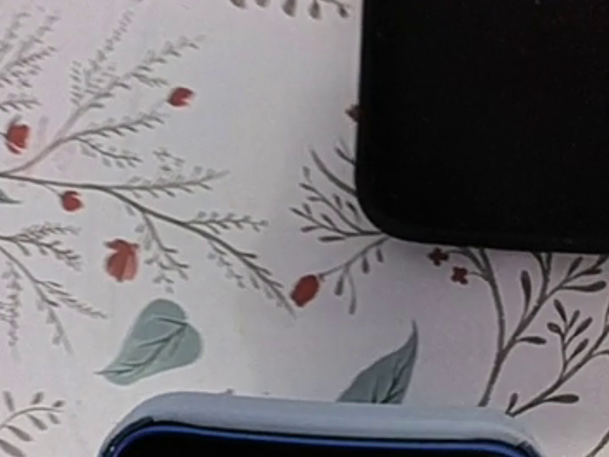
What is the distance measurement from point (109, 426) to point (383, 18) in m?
0.132

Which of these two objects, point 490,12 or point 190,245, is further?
point 190,245

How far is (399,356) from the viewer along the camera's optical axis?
0.136 m

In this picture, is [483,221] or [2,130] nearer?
[483,221]

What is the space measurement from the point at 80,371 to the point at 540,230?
0.129 metres

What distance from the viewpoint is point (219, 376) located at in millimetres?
147

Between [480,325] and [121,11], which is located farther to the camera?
[121,11]

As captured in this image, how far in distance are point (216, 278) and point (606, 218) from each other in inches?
3.75

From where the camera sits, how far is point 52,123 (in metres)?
0.164

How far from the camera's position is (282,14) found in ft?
0.480

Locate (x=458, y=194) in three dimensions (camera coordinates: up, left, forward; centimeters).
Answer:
(0.8, -3.4, 12.9)

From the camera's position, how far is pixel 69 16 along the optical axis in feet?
0.538

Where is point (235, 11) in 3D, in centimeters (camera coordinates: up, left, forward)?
(5.8, 1.9, 15.0)

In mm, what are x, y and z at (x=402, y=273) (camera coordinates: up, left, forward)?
(-11, -23, 137)

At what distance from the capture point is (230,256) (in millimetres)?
148

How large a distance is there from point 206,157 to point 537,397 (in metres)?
0.102

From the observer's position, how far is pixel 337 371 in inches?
5.50

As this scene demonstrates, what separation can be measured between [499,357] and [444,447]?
0.055 metres

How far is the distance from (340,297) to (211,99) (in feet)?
0.200

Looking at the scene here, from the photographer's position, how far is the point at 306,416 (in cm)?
8.8

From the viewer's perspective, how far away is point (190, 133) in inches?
5.97
